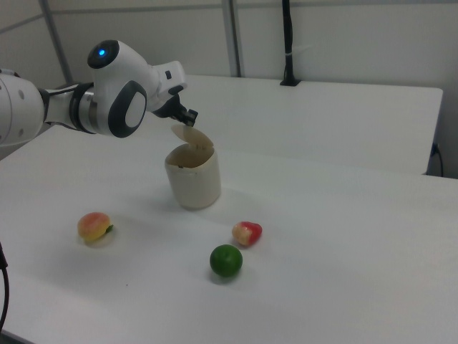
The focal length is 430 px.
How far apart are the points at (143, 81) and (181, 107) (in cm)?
15.8
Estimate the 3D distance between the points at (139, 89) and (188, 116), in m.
0.200
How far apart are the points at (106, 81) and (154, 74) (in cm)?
12.4
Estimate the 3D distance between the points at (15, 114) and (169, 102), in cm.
39.9
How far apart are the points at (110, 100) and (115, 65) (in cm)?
6.5
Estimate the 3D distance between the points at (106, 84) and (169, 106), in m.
0.191
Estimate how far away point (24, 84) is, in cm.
64.7
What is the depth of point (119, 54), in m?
0.807
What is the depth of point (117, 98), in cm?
82.0
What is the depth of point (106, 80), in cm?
81.1
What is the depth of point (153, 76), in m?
0.900
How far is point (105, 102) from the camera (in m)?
0.816
